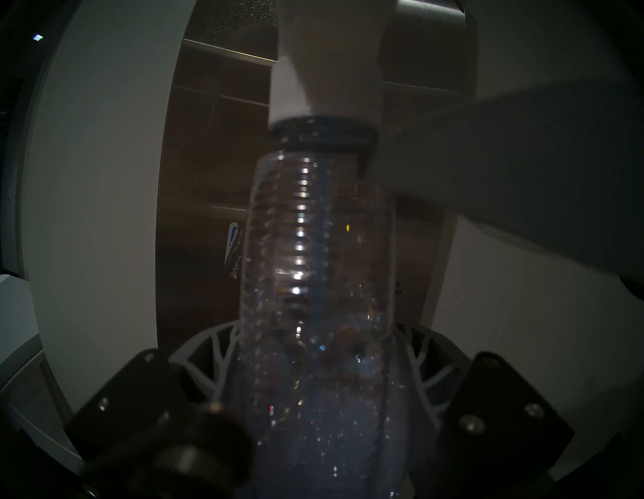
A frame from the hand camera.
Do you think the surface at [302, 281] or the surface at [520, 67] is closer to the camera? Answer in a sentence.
That's the surface at [302, 281].
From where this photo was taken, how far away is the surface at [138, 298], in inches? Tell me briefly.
9.9 inches or so.
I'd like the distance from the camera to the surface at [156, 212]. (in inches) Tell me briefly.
Maybe 9.3 inches.
